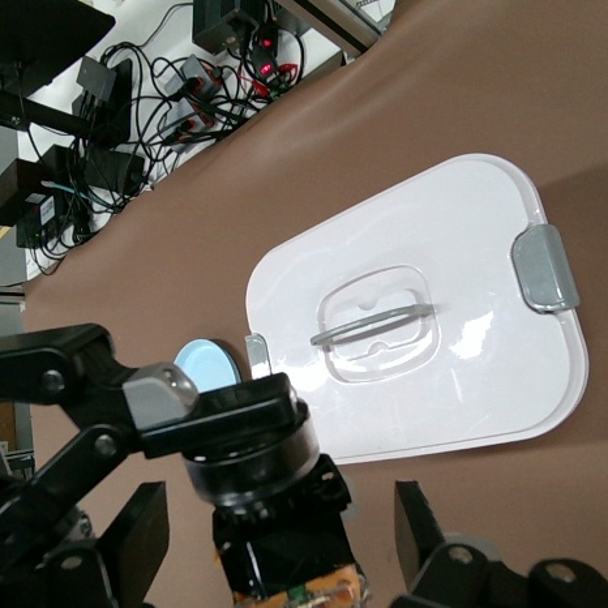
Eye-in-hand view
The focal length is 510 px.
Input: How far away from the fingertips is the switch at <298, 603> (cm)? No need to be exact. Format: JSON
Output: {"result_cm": 4}
